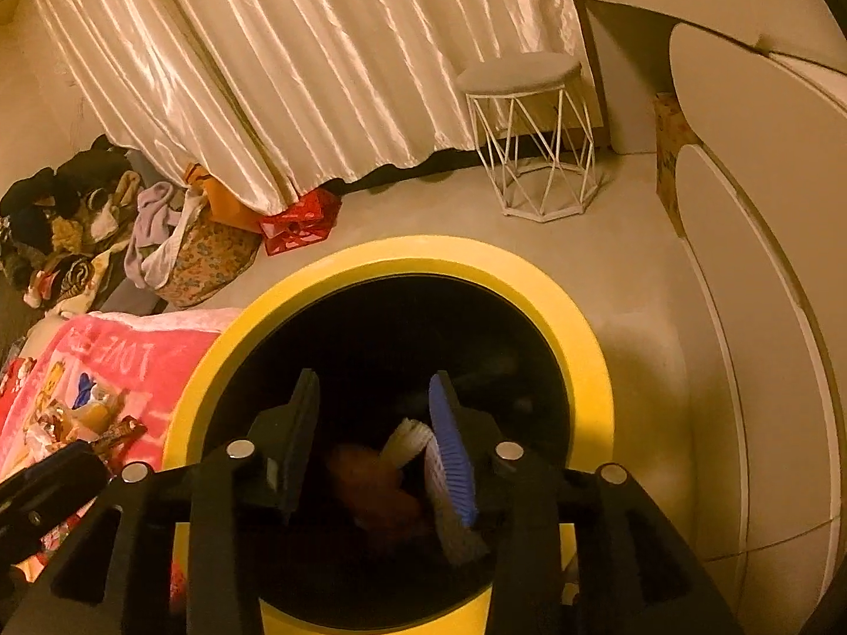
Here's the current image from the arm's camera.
How long is the red bag seen at (x=306, y=222), in centimeters? 38.1 cm.
Check which of the pink blanket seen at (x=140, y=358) and the red bag seen at (x=306, y=222) is farther from the camera. The red bag.
